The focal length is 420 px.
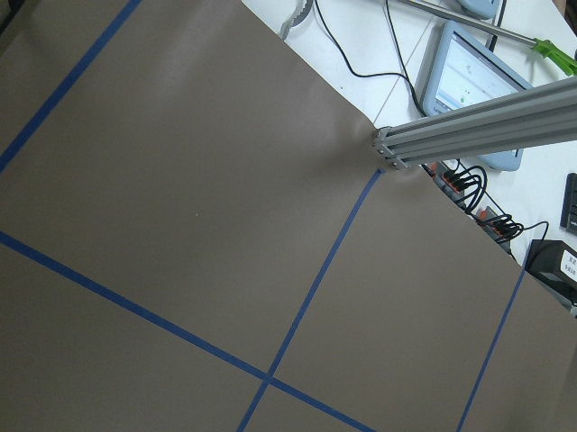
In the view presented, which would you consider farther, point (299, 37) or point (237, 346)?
point (299, 37)

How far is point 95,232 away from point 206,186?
0.458 ft

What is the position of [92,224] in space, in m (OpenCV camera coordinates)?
(-0.219, 0.008, 0.467)

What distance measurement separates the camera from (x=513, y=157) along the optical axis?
90.3 cm

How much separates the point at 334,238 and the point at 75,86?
1.247ft

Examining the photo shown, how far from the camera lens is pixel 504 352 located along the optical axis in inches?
30.87

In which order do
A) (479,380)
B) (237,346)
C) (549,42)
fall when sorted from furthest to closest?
(549,42) → (479,380) → (237,346)

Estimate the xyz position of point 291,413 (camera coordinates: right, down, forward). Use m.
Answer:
(0.004, 0.272, 0.580)

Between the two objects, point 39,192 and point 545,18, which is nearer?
point 39,192

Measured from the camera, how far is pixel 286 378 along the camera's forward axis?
0.576m

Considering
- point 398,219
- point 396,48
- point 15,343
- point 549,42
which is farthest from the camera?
point 549,42

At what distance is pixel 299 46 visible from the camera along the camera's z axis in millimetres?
706

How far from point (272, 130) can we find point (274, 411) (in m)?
0.383

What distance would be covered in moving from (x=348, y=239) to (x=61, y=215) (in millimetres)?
378

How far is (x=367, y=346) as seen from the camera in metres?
0.640

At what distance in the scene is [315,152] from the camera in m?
0.597

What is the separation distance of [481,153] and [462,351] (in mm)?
381

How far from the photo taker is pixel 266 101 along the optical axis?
0.563 meters

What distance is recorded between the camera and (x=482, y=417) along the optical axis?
757 millimetres

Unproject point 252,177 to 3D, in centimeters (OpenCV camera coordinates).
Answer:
(-4.7, -5.3, 55.4)

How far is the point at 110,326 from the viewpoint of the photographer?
47.5 centimetres

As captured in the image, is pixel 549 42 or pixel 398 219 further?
pixel 549 42

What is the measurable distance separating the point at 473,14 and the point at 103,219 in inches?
33.56
